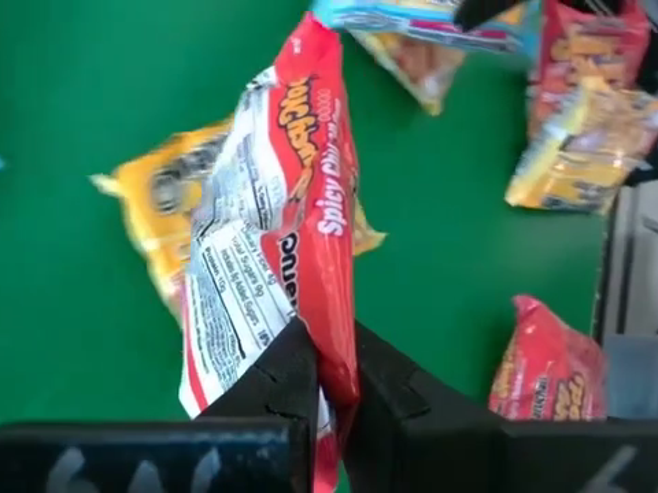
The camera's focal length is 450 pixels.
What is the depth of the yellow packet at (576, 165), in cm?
37.9
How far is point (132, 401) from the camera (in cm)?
24.0
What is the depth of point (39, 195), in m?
0.229
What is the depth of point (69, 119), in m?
0.239
